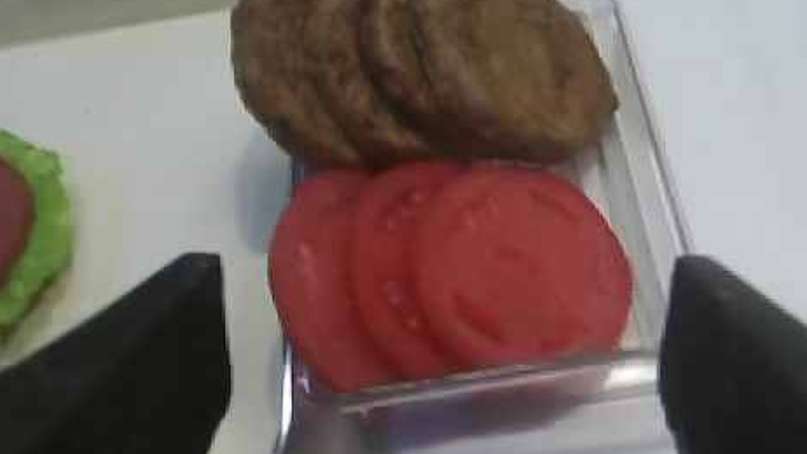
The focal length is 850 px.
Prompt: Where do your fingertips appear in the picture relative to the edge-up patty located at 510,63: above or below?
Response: below

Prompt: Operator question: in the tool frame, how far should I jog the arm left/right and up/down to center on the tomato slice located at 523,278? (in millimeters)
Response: right by 28; down by 86

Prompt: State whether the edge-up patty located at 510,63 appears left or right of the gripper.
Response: right

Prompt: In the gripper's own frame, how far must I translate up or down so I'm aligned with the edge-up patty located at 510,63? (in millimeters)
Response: down by 24

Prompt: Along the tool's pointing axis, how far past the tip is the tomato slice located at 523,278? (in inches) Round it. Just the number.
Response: 6

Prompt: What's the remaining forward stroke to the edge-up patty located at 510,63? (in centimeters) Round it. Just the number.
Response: 21

